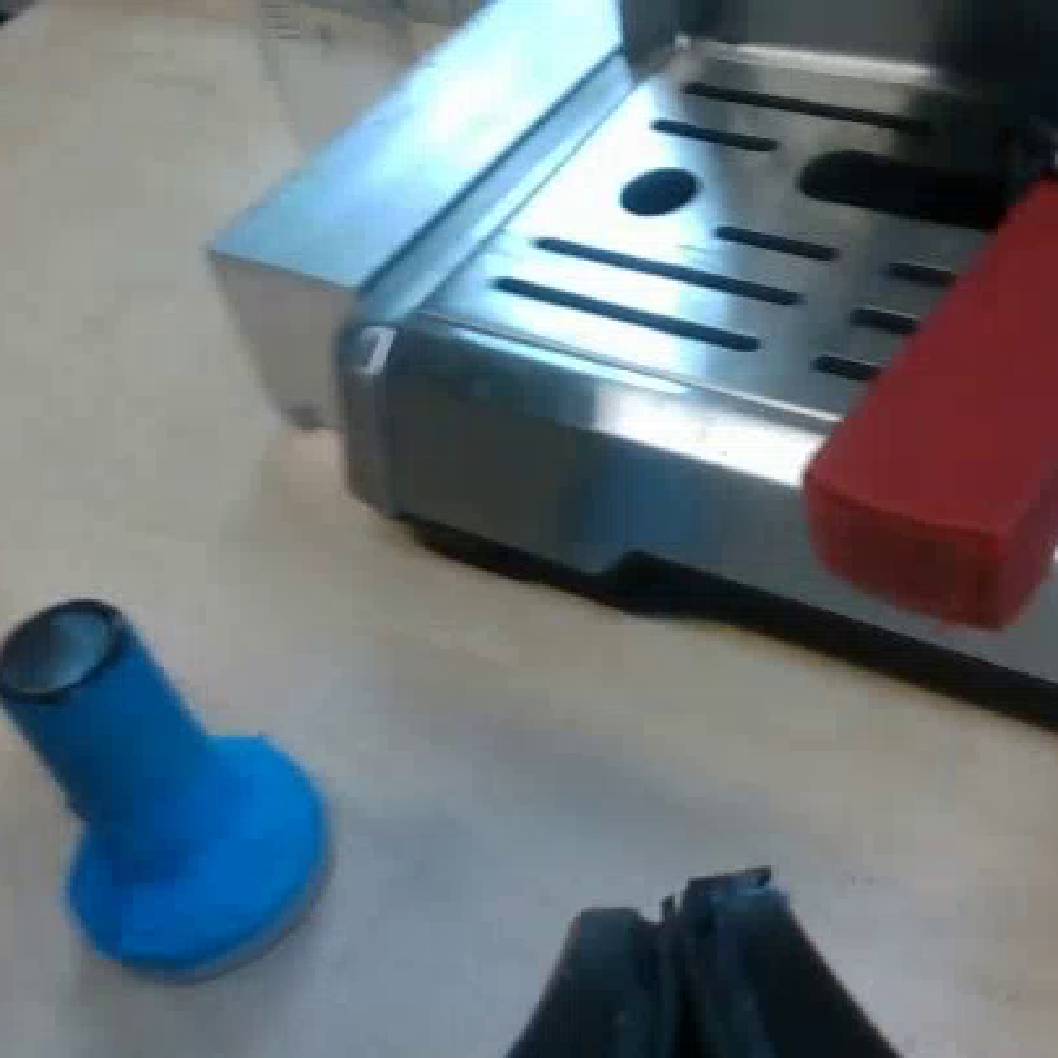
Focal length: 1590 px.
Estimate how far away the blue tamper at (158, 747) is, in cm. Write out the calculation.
True size ≈ 7.2 cm
Endpoints: (107, 605), (236, 960)
Apparent size = √((236 − 107)² + (960 − 605)²) = 378 px
Distance = focal length × true size / apparent size = 1590 × 7.2 / 378 = 30.3 cm
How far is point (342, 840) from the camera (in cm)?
32.4
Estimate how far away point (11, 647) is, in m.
0.28
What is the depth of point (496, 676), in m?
0.35
